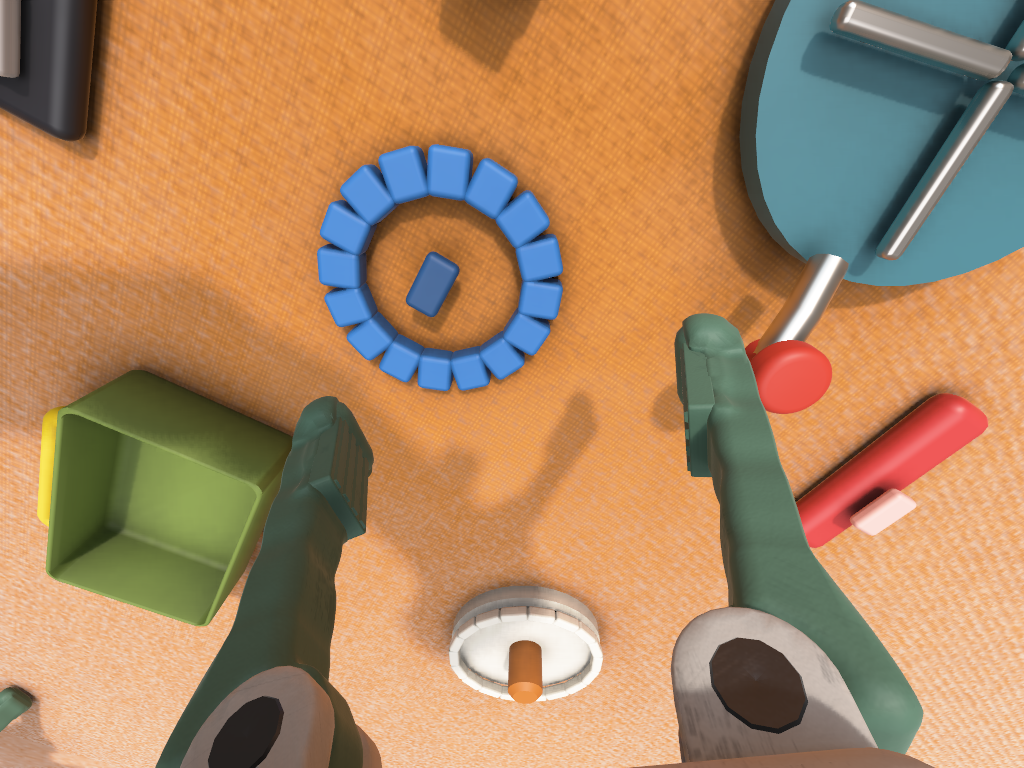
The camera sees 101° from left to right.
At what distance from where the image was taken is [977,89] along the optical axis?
0.151 metres

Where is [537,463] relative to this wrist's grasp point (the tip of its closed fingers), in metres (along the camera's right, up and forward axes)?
(0.016, -0.046, 0.131)

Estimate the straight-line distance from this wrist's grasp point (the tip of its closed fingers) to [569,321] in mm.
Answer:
97

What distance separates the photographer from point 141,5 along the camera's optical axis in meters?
0.164

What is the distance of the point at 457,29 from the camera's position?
165 mm

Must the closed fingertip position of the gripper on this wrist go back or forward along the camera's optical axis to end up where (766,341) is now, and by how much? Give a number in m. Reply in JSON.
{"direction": "forward", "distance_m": 0.034}

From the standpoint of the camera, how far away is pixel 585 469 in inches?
10.53

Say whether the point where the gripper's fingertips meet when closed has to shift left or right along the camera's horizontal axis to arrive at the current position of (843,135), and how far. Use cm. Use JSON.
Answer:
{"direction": "right", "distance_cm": 12.4}

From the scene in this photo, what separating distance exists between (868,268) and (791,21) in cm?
10.1

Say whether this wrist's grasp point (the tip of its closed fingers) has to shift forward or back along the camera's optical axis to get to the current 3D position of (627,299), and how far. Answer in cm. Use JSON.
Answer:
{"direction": "forward", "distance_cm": 7.8}

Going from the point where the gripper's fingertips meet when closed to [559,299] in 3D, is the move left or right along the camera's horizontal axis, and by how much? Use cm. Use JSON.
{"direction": "right", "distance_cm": 2.3}

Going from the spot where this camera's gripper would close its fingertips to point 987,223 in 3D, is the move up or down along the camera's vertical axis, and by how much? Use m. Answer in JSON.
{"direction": "up", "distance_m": 0.069}

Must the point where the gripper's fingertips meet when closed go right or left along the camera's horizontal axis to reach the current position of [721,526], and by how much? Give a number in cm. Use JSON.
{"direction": "right", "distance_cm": 3.8}

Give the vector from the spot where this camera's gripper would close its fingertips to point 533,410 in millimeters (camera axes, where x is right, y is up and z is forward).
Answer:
(13, -12, 112)

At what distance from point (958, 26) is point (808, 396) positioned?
5.21 inches

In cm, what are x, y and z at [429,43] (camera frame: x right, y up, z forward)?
(-3.3, 13.4, 16.7)

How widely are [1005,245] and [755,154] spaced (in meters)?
0.115

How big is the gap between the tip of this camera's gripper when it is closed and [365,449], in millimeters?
51

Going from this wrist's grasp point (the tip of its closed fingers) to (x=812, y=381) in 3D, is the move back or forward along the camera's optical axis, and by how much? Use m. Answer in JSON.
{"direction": "forward", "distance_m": 0.018}

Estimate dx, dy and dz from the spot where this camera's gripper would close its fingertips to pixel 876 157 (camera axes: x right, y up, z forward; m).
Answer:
(0.139, 0.090, 0.026)
